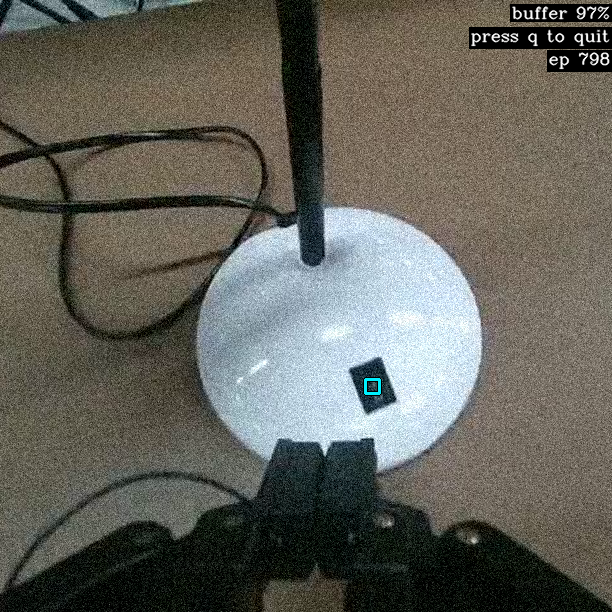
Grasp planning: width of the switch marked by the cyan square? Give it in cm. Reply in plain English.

I'd put it at 1.6 cm.

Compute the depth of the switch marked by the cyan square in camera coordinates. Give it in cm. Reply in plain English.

22.4 cm.

